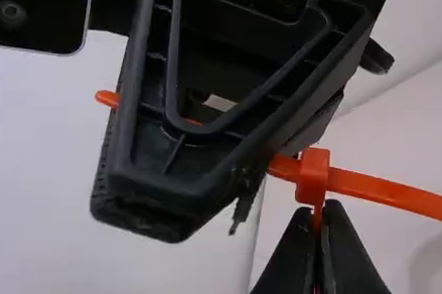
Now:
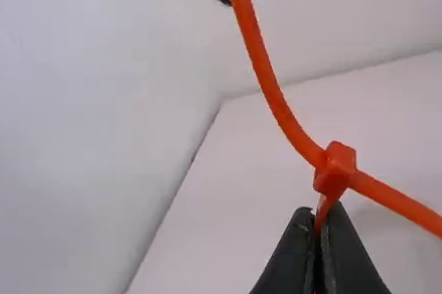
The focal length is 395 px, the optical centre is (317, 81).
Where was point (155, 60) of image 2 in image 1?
hidden
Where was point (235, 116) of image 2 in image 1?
hidden
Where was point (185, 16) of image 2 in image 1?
hidden
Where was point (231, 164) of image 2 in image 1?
hidden
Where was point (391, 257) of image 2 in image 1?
out of view
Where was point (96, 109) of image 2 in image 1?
hidden
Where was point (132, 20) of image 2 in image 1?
hidden
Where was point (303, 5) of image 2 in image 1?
hidden
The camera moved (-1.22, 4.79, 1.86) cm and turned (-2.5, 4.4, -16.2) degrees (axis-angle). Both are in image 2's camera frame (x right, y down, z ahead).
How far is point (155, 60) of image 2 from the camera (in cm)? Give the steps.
Same point in image 1: hidden, so can't triangulate
Depth: about 75.7 cm
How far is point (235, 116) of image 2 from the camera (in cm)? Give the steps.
Same point in image 1: hidden, so can't triangulate
Depth: about 91.2 cm
